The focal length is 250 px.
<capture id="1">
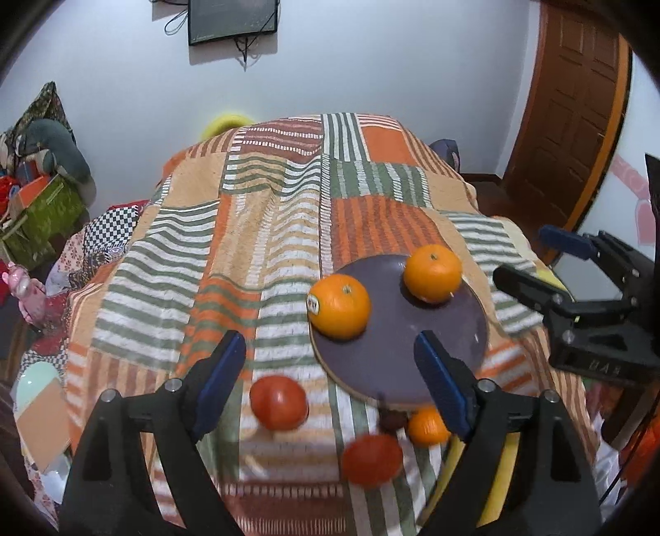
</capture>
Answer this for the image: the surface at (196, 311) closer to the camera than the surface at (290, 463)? No
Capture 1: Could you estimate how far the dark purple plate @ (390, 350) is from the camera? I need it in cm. Around 24.0 cm
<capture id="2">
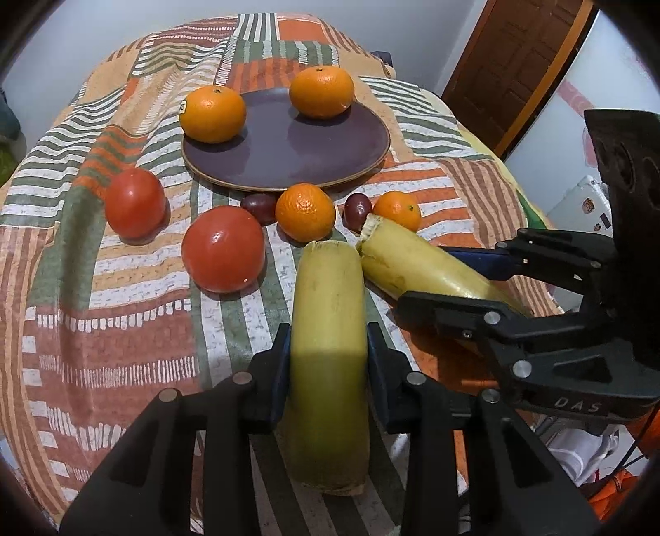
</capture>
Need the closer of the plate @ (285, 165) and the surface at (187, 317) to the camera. The surface at (187, 317)
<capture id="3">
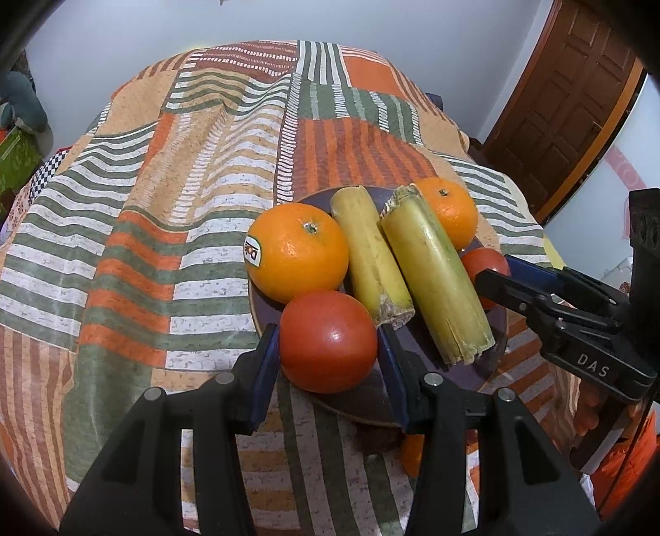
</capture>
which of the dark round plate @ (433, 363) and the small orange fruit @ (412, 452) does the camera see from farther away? The dark round plate
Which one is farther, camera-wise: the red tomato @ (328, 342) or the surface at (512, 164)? The surface at (512, 164)
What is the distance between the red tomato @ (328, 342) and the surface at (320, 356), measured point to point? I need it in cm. Around 0.7 cm
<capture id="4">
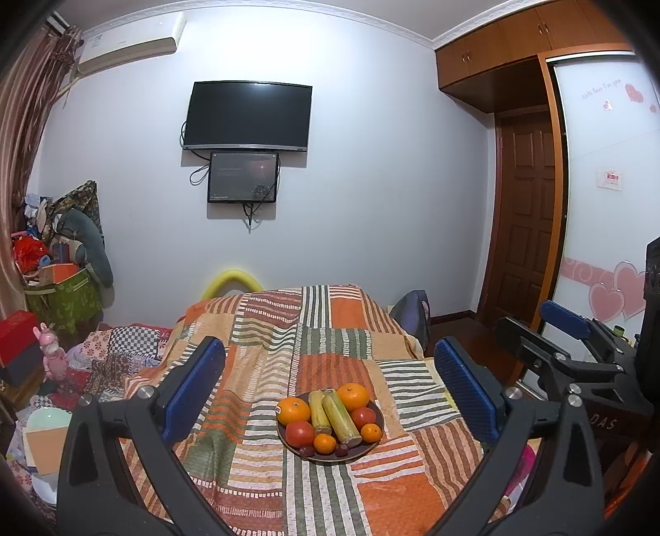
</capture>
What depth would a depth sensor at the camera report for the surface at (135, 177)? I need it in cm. Around 111.5 cm
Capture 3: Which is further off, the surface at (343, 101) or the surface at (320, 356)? The surface at (343, 101)
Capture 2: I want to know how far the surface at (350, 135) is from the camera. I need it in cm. Around 22.8 cm
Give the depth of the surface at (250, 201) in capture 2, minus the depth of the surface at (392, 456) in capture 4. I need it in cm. -16.8 cm
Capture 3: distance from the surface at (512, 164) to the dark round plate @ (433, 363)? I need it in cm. Around 212.5 cm
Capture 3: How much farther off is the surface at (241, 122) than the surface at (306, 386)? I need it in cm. Around 15.5 cm
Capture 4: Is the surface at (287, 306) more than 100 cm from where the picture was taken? No
